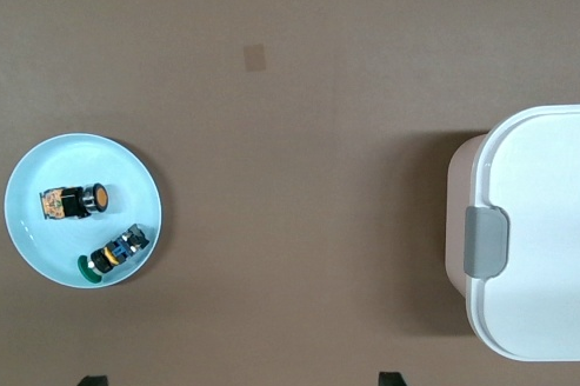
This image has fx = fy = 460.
> Does dragging the plate @ x=32, y=240 rightward take it away from the middle of the image?
no
> Suppose the image is mirrored across its vertical midline. Is the orange switch then right or left of centre?
right
> In normalised coordinates running from -1 at the left edge to +1 at the right edge, is the orange switch's horizontal coordinate negative or positive?
negative
